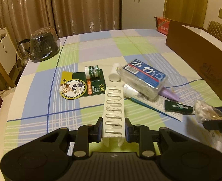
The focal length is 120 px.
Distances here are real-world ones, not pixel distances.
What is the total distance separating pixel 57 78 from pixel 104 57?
0.158 m

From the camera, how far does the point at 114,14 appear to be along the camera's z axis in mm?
1191

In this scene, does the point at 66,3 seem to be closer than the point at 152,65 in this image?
No

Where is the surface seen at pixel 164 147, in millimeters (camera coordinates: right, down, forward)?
(38, 41, 70)

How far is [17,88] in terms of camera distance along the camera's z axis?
265mm

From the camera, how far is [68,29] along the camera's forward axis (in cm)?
120.3

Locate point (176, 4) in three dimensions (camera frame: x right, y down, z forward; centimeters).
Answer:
(42.3, -56.6, 52.0)

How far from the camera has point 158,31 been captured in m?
0.563

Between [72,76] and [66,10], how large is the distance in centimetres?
122.7

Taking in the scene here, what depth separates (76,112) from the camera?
0.709ft

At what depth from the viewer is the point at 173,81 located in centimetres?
27.4

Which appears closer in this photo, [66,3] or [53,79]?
[53,79]

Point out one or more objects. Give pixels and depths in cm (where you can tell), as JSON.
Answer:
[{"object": "blue-labelled pack", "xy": [144, 77], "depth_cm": 20.0}, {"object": "green blister card", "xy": [83, 85], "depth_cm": 26.7}, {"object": "checked tablecloth", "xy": [38, 101], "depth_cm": 23.3}, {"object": "wire zigzag", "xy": [114, 112]}, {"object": "small white bottle", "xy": [115, 72], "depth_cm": 26.1}]

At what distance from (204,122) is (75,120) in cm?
21.7

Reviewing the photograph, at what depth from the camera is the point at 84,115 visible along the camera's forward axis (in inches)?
8.28

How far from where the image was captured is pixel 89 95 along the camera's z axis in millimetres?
247

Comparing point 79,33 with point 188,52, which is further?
point 79,33

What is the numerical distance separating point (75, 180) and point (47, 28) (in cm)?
50.8
